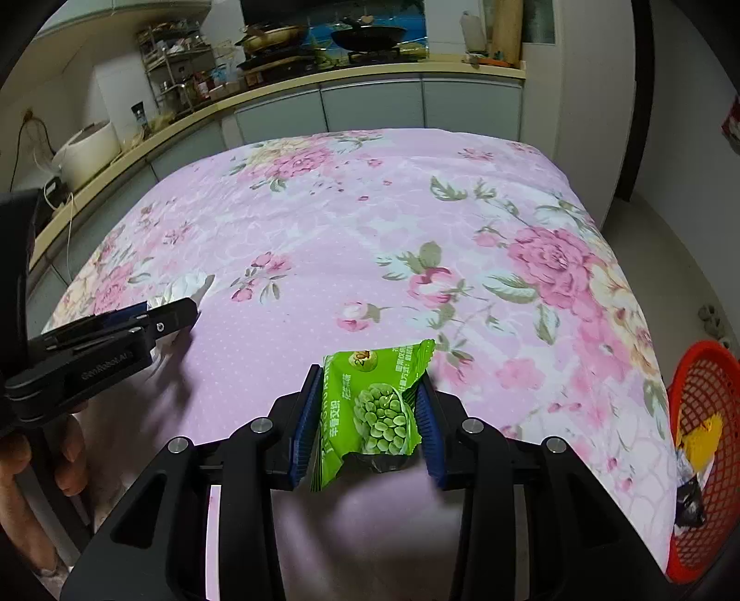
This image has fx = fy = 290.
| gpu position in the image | no gpu in view |
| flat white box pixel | flat white box not visible |
